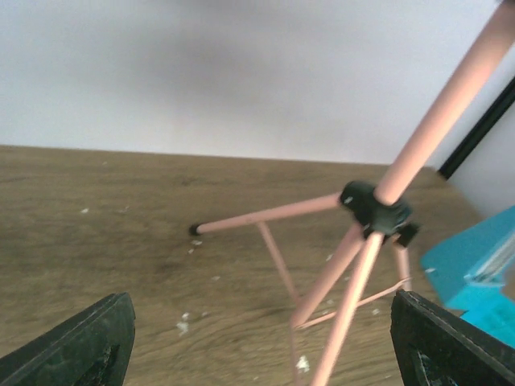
(1) how far is the pink leg at (365, 261) in front of gripper along the direction its pointing
Solution: About 13.8 cm
(2) How far does the pink leg at (365, 261) sit to either side of the jaws?
Solution: Right by 8.5 cm
